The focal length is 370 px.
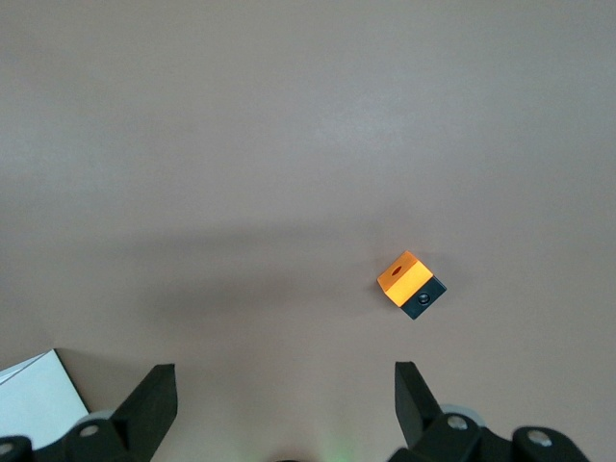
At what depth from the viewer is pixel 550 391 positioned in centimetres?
66.7

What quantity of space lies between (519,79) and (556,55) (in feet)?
0.21

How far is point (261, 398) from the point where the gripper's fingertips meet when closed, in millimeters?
572

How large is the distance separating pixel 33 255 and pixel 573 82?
93.1cm

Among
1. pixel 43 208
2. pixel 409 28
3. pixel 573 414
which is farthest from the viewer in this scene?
pixel 573 414

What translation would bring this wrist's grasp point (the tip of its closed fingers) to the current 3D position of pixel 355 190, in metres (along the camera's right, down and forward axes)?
(0.085, -0.129, 0.447)

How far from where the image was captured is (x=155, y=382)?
0.13m

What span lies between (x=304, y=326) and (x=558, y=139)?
519 mm

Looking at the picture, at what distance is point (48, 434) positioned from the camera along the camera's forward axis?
58.7cm

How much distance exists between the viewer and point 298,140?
598 mm

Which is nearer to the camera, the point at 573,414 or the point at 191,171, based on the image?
the point at 191,171

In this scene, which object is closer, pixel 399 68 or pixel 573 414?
pixel 399 68

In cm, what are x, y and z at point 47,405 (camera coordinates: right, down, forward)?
(-42.9, 28.3, 60.3)

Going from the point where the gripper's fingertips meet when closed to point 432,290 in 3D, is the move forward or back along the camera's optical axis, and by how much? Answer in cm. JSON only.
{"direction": "forward", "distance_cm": 39.8}

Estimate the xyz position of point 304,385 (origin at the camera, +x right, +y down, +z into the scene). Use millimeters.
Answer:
(-10, 276, 670)

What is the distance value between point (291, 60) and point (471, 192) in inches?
14.11

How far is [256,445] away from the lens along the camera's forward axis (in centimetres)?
69.2

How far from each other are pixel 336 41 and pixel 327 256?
0.34 meters

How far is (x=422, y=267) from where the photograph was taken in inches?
21.91

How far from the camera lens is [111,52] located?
57.8 centimetres

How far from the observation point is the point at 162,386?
0.444ft

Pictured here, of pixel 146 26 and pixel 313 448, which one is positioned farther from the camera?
pixel 313 448

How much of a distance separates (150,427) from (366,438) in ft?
2.15

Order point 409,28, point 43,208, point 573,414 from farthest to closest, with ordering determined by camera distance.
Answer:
point 573,414, point 43,208, point 409,28

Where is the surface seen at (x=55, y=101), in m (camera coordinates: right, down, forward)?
(-0.408, -0.210, 0.591)

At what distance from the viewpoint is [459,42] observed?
56.9cm

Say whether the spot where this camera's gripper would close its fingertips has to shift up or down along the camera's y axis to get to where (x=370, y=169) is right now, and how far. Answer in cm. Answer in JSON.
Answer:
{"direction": "up", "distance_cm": 16.1}
